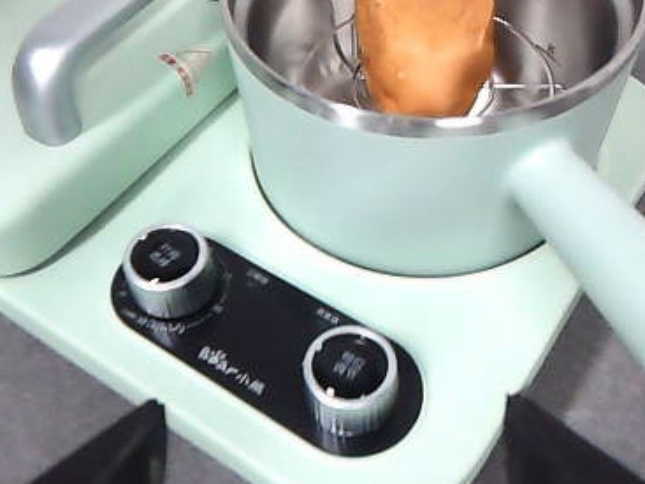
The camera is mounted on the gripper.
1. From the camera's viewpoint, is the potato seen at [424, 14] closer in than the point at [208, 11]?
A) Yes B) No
A
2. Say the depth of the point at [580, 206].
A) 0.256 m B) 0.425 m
A
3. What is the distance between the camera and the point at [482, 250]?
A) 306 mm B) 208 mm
A
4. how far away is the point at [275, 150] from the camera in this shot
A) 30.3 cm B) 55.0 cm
A
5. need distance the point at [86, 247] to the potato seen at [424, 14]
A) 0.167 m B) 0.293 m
A
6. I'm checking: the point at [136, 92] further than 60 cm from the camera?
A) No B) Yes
A
